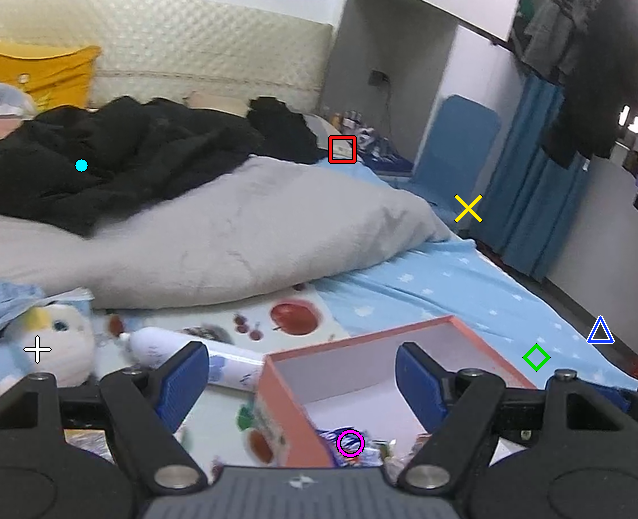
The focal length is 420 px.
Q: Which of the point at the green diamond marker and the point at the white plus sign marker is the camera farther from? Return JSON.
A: {"answer": "point at the green diamond marker"}
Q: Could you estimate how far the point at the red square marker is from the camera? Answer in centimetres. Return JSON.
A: {"answer_cm": 176.2}
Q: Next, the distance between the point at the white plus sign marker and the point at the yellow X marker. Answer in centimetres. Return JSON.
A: {"answer_cm": 264.6}
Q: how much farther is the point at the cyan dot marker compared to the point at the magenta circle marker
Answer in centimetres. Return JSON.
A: {"answer_cm": 28.2}
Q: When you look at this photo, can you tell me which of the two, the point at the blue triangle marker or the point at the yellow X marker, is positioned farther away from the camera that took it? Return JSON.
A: {"answer": "point at the yellow X marker"}
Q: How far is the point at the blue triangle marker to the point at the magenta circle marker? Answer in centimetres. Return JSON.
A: {"answer_cm": 236.8}
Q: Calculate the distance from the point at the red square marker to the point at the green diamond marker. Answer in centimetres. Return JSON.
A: {"answer_cm": 122.7}
